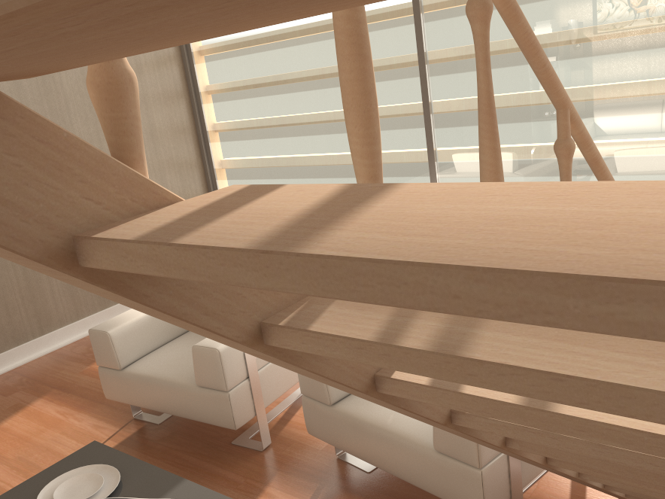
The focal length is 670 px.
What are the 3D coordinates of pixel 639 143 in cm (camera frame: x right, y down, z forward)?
(161, -56, 357)

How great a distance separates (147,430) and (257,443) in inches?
25.9

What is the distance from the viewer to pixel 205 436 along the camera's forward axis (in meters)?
3.23

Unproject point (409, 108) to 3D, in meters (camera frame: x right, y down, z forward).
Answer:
(0.50, -0.92, 4.36)

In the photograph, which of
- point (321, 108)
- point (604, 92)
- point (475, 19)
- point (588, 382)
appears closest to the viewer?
point (588, 382)

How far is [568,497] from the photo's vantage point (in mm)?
2458

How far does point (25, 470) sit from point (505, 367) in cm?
316

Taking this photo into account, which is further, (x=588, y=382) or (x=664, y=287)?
(x=588, y=382)

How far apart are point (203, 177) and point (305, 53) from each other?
1549 mm

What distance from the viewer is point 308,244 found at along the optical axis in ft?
1.49

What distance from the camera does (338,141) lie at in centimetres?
479

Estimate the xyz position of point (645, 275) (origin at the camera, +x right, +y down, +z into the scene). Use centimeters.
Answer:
(14, 1, 31)

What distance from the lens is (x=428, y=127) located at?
169 inches

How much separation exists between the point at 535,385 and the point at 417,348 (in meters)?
0.12

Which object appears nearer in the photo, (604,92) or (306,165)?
(604,92)

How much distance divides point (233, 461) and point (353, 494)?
0.63 metres

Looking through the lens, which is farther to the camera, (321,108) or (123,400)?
(321,108)

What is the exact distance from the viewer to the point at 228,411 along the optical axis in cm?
285

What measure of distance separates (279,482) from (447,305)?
260 cm

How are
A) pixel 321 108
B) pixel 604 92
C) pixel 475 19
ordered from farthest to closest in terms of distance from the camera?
1. pixel 321 108
2. pixel 604 92
3. pixel 475 19

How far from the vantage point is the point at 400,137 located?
4471mm

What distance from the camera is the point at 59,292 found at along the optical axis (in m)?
4.72

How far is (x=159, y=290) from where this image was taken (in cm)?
68
